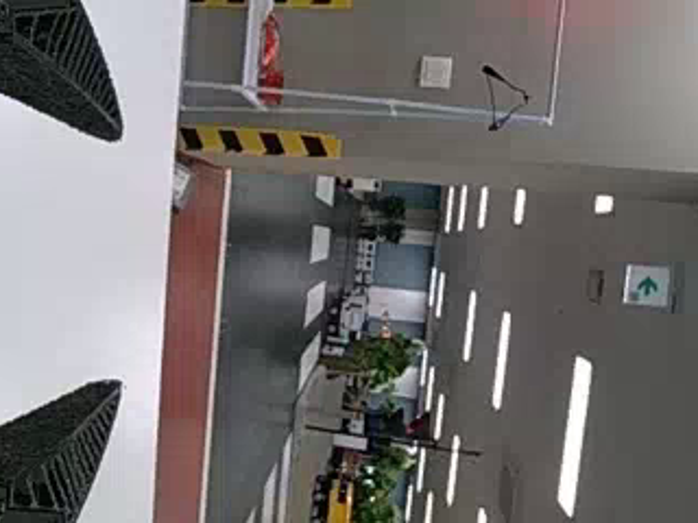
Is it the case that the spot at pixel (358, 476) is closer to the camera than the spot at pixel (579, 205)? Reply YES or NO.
NO
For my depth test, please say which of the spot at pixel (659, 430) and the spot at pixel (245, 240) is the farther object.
the spot at pixel (245, 240)
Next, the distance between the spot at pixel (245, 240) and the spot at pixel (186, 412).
roughly 4 feet
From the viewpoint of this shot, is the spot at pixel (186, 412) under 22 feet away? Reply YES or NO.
YES
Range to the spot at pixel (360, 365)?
roughly 28 feet
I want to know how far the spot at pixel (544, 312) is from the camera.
roughly 16 feet
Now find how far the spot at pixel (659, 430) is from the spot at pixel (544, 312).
roughly 7 feet
